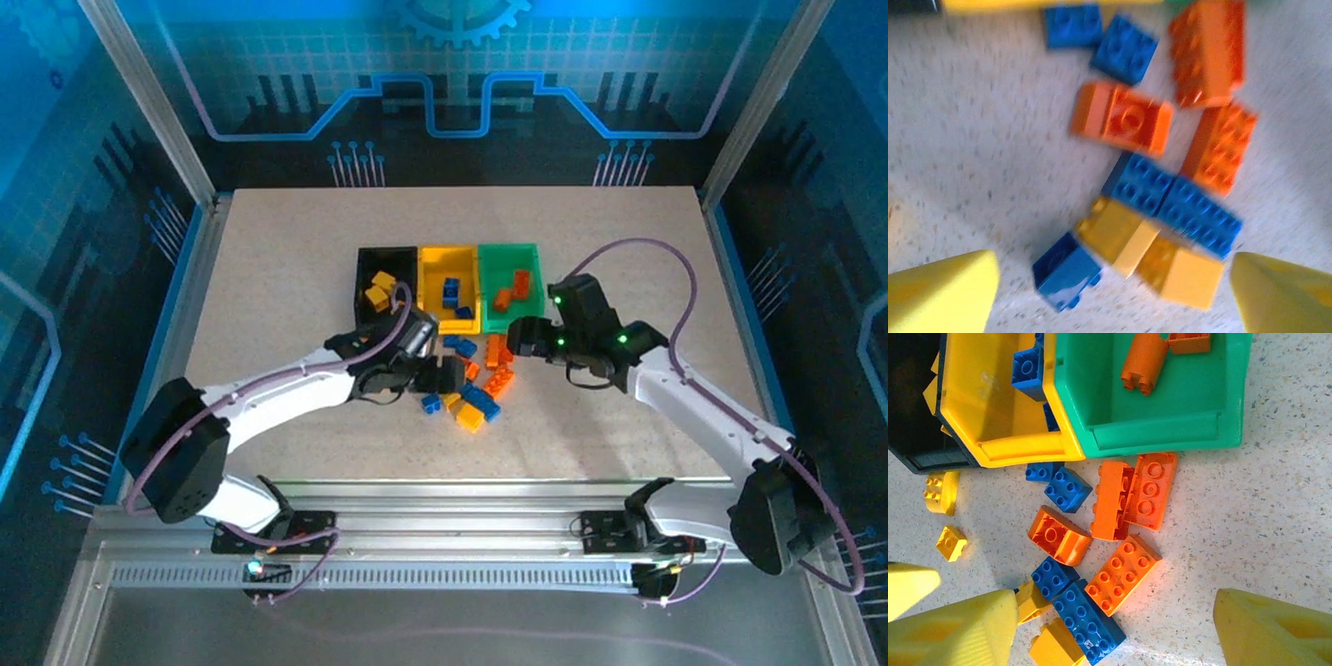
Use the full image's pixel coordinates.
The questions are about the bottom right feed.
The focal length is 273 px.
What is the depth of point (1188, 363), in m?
0.229
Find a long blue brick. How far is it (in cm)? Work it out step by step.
Pixel: (1086, 621)
Edge pixels: (1064, 590), (1110, 652)
Size in the image = sqrt((1110 - 1064)**2 + (652 - 590)**2) = 77 px
Real size ~ 6.2 cm
Depth = focal length * real size / size in the image = 273 * 6.2 / 77 = 22.0 cm
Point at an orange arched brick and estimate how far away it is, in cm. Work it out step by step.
Pixel: (1058, 535)
Edge pixels: (1034, 521), (1084, 554)
Size in the image = sqrt((1084 - 1034)**2 + (554 - 521)**2) = 60 px
Real size ~ 5.8 cm
Depth = focal length * real size / size in the image = 273 * 5.8 / 60 = 26.4 cm
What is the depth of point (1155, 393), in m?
0.239
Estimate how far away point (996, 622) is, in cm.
7.8
